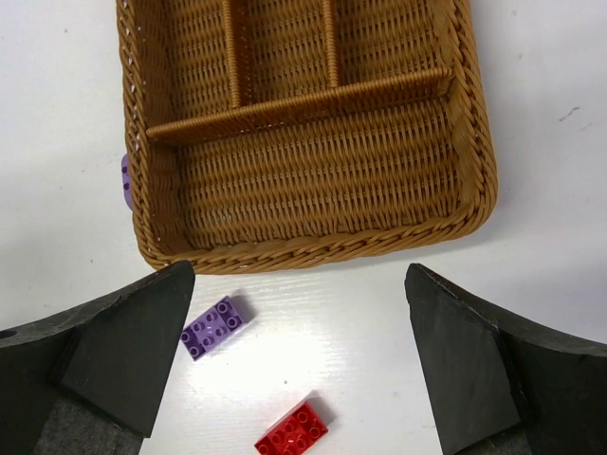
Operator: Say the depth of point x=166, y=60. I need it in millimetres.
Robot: 376 mm
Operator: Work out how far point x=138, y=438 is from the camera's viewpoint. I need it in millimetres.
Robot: 106 mm
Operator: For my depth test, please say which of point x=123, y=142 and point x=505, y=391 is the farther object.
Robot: point x=123, y=142
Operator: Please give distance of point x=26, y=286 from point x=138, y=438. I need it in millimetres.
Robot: 417 mm
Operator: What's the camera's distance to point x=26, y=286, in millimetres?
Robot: 419 mm
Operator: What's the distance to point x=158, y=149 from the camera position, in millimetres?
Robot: 344 mm
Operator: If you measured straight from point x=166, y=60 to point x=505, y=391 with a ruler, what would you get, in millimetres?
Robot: 408 mm
